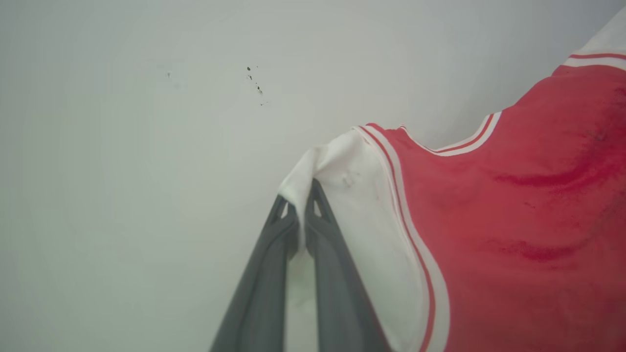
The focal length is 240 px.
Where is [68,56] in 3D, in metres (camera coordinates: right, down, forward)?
(-0.297, -0.135, 0.272)

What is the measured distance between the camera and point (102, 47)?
28.0 cm

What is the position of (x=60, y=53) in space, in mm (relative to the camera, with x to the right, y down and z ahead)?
(-303, -138, 269)

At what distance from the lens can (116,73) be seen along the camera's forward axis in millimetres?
289

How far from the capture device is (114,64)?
28.7 cm

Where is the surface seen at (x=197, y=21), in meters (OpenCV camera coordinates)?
(-0.148, -0.189, 0.302)

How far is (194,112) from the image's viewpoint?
0.336 m

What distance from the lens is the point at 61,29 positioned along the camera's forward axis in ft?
0.864

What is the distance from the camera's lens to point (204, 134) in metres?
0.343

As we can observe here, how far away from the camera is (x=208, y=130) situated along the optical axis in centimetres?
34.5

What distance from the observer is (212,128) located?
34.7 centimetres

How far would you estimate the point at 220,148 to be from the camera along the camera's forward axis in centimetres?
35.7
